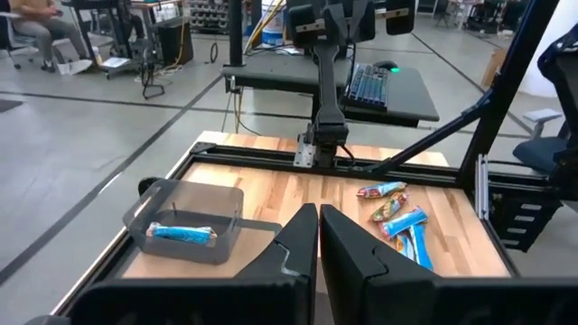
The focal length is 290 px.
Taking depth into account, the surface at <464, 78> and the surface at <102, 216> are 4.4 m apart.
Relative to the camera, the surface at <102, 216> sits at a depth of 1.8 m.
Looking at the surface at <168, 153> and the surface at <464, 78>, what sits nearer the lens is the surface at <168, 153>.
Comparing how far the surface at <392, 139> and the surface at <533, 193> are from the camera, the nearer is the surface at <533, 193>.
The surface at <468, 162> appears at a camera distance of 0.7 m.
Measured in 3D, the distance from the surface at <533, 193> to the surface at <468, 162> is 0.2 m.
